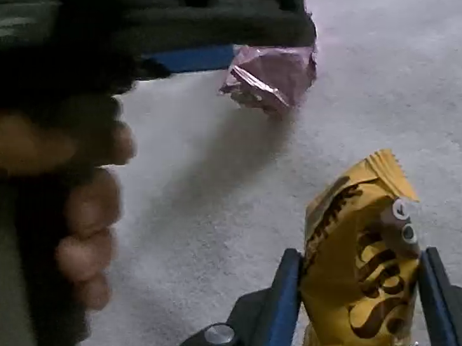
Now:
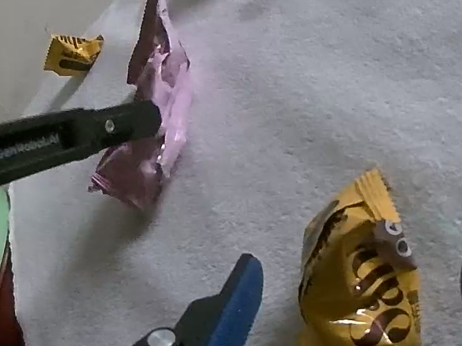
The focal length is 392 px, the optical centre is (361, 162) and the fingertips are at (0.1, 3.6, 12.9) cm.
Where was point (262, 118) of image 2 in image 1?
[269, 166]
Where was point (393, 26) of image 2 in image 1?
[383, 82]
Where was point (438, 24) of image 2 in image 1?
[423, 81]
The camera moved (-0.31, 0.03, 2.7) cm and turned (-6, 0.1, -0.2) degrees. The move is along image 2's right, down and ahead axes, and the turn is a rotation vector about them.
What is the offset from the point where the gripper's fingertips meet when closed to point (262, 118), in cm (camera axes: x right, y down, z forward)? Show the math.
Match in image 1: (269, 166)
Lens distortion: small
Corrected for the turn = (269, 166) rotated by (6, -0.1, 0.2) degrees = (268, 125)
Disparity in y = 125 - 118 = 7 px, too small to triangulate
Estimated depth ≈ 19.6 cm
Right of the camera ≈ -5.1 cm
Down from the camera ≈ -2.3 cm
Offset = (right, down, depth) - fingertips = (-5.1, -2.3, 19.6) - (0.1, 3.6, 12.9) = (-5.2, -5.9, 6.7) cm
If I closed now, would that point be between the fingertips? no
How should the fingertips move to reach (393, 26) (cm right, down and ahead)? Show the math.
Match in image 1: (383, 82)
Lens distortion: too large to triangulate
Estimated depth ≈ 19.2 cm
Right of the camera ≈ 1.6 cm
Down from the camera ≈ -7.0 cm
Offset = (right, down, depth) - fingertips = (1.6, -7.0, 19.2) - (0.1, 3.6, 12.9) = (1.5, -10.6, 6.3) cm
If I closed now, would that point be between the fingertips? no
